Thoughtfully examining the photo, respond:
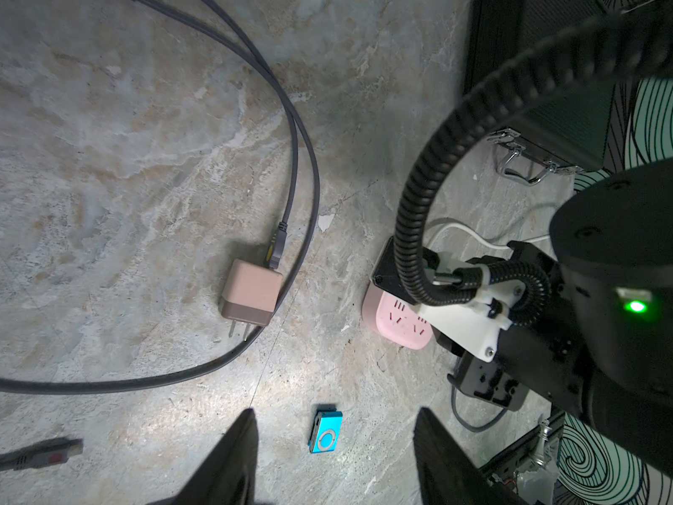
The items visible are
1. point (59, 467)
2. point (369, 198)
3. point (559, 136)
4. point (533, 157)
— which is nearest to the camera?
point (59, 467)

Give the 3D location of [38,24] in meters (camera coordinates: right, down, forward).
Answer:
(-0.186, -0.133, 0.179)

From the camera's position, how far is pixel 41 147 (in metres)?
0.184

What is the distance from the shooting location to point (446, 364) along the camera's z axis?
1.338ft

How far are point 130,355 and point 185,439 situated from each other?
0.280 feet

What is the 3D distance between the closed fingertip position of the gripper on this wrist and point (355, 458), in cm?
30.5

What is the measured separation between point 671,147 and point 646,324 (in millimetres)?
645

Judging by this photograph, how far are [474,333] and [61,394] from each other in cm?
28.6

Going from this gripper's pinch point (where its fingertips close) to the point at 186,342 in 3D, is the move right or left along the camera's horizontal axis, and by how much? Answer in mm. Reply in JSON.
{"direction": "left", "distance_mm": 126}

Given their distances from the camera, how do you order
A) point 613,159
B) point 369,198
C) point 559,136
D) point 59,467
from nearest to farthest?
point 59,467 → point 369,198 → point 559,136 → point 613,159

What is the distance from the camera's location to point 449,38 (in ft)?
1.154

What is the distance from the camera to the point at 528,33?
1.070 feet

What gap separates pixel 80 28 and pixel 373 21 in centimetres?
24.8

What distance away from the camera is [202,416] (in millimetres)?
246

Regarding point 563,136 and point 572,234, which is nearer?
point 572,234

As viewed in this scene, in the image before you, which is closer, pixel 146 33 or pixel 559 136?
pixel 146 33

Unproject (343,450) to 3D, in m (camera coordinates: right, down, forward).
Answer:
(0.008, 0.217, 0.327)

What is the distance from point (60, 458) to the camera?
19.3cm

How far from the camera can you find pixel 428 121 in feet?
1.145

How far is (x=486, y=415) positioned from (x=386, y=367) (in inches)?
10.23

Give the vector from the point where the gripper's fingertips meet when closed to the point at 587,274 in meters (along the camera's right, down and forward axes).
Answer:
(0.089, -0.045, 0.006)

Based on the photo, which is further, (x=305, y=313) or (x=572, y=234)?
(x=305, y=313)

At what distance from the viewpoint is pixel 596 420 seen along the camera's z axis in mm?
141

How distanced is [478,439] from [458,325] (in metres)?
0.415

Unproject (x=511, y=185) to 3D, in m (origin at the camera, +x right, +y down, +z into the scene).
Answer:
(0.275, -0.097, 0.447)

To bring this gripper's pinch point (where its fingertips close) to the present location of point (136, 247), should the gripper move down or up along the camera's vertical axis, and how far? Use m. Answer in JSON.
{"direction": "up", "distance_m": 0.055}

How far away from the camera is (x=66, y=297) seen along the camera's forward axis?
0.195m
